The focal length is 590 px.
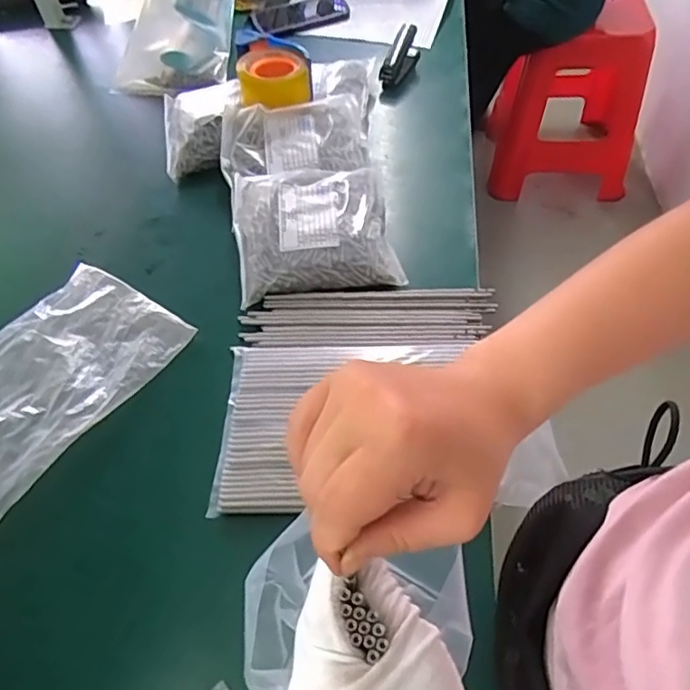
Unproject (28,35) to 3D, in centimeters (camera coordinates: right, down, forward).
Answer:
(-53.6, -52.3, 99.9)

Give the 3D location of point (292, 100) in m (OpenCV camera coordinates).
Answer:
(-0.070, -0.329, 0.796)

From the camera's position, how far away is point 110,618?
1.630ft

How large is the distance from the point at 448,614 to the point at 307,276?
1.352 feet

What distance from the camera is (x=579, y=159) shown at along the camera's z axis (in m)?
1.75

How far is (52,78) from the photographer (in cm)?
101.2

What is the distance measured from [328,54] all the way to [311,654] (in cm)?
91.4

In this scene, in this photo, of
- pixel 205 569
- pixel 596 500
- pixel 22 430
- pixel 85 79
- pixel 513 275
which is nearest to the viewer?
pixel 596 500

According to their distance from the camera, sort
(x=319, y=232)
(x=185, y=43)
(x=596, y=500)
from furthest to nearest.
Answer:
(x=185, y=43) > (x=319, y=232) > (x=596, y=500)

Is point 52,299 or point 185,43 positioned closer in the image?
point 52,299

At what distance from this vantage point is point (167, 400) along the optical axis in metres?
0.61

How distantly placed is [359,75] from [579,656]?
78.4cm

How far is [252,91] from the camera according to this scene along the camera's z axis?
2.565ft

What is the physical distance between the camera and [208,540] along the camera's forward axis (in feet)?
1.79

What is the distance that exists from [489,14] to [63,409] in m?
1.25

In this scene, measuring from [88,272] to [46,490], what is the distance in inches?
10.88

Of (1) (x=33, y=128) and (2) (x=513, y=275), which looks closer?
(1) (x=33, y=128)

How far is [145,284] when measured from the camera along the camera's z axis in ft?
2.35

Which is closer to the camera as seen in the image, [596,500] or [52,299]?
[596,500]

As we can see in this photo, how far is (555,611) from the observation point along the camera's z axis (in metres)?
0.39

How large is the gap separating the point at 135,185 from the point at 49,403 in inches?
14.25

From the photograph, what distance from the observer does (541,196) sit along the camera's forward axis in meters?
1.61

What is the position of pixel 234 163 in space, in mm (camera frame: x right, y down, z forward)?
(-142, -235, 764)
